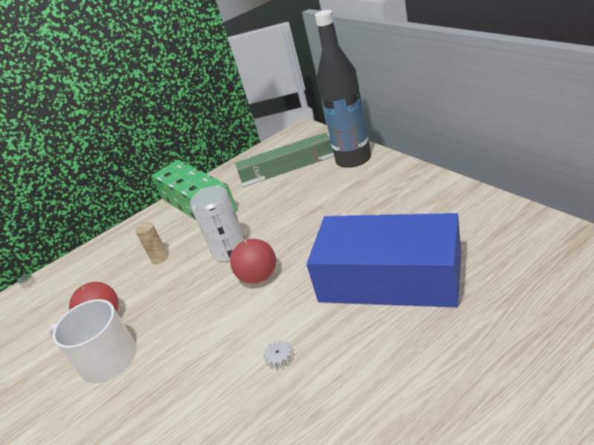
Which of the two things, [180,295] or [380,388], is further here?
[180,295]

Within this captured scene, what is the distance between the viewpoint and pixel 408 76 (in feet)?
3.541

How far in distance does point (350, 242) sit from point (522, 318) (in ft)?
0.826

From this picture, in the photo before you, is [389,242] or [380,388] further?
[389,242]

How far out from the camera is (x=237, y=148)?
5.310 feet

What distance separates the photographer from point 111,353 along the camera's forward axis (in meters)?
0.790

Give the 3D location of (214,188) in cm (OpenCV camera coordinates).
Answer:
(-14.1, -5.9, 93.3)

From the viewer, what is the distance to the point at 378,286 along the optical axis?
0.774 metres

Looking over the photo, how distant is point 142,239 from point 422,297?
19.69 inches

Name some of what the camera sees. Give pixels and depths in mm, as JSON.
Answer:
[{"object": "nut", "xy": [26, 280], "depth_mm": 1043}, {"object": "box", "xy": [387, 259], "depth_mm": 749}]

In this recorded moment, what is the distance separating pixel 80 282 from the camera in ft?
3.350

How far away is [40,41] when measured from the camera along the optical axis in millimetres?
1207

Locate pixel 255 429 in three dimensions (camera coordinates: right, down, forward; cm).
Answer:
(-5.1, 25.8, 68.4)

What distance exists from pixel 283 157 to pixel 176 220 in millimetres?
253

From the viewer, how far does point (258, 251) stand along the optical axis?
862 mm

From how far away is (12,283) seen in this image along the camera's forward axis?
1.366m

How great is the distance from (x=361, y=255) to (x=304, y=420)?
9.19 inches
